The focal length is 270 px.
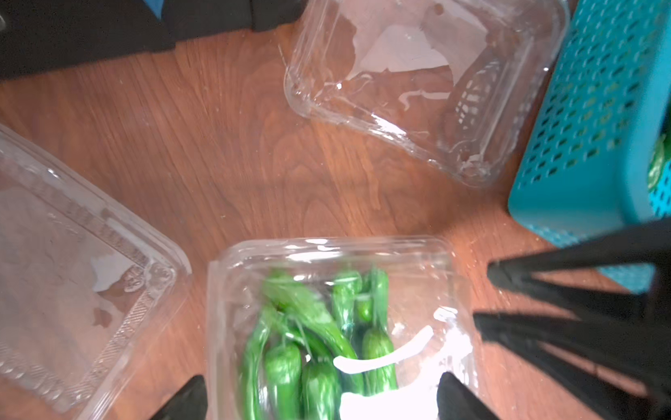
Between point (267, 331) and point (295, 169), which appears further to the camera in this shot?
point (295, 169)

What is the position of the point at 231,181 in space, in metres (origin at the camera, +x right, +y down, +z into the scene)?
(-0.071, -0.017, 0.184)

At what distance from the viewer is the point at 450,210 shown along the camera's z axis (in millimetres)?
216

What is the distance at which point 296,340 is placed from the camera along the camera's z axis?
0.513 ft

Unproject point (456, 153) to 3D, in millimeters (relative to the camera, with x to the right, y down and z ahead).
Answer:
(96, -42, 222)

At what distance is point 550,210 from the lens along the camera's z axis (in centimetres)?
18.3

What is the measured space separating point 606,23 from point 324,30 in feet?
0.681

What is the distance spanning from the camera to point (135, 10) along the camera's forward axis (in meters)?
0.137

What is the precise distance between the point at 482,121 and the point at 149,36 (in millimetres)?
238

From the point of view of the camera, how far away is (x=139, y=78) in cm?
17.8

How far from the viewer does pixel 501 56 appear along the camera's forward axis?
0.239m

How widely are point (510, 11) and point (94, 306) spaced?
375 millimetres

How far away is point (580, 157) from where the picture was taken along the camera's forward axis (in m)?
0.172

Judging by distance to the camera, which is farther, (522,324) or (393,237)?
(393,237)

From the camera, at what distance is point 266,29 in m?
0.189

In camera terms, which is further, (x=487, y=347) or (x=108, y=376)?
(x=487, y=347)

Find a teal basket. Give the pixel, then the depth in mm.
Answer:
(593, 103), 187 mm

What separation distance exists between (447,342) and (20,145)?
30.8 centimetres
